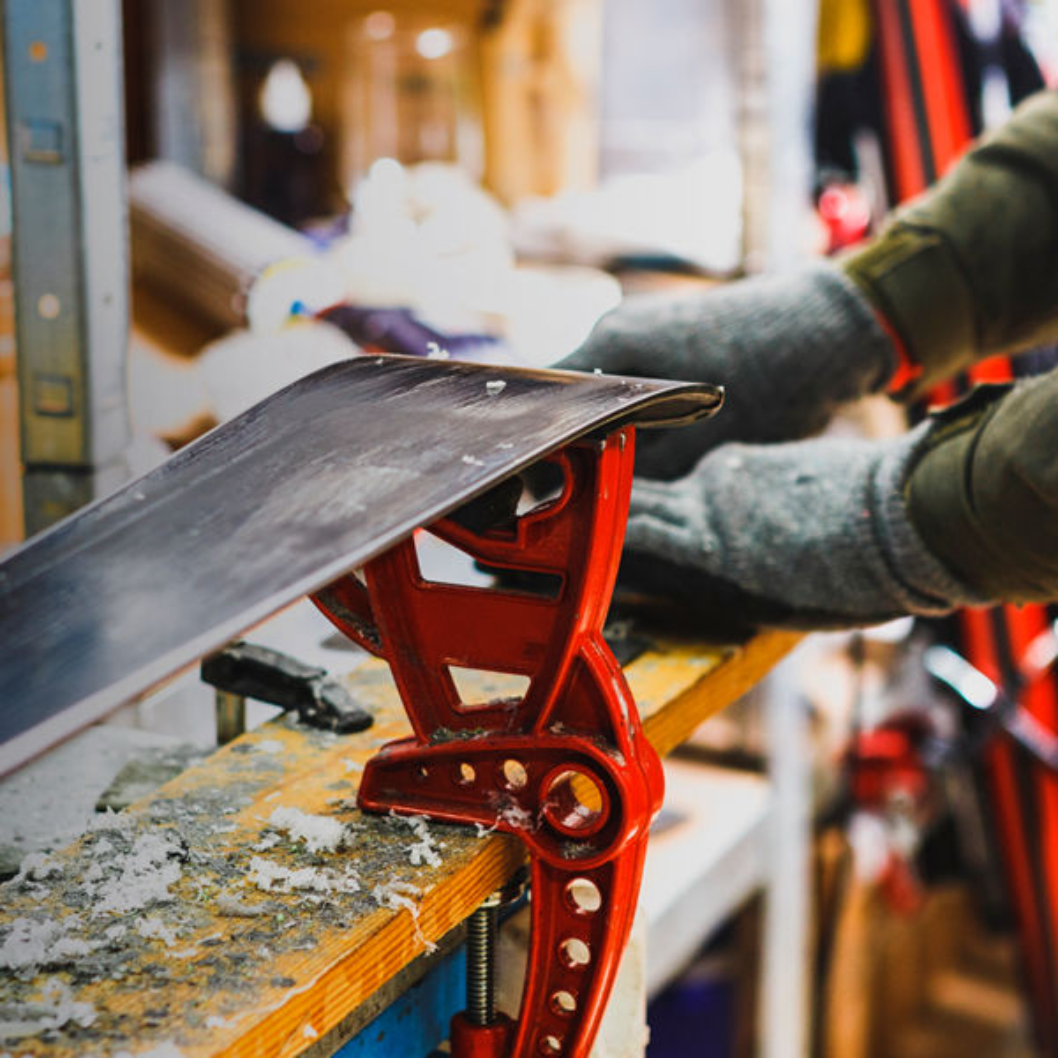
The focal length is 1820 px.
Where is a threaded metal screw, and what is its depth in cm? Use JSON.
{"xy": [482, 961], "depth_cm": 75.0}
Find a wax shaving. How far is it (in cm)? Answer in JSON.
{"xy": [309, 827], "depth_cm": 72.3}
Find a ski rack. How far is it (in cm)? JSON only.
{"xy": [526, 739], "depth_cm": 71.1}
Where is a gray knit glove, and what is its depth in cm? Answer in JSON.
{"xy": [789, 536], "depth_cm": 89.1}
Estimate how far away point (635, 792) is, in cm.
70.1
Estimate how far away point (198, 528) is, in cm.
62.5
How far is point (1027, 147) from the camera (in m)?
1.112
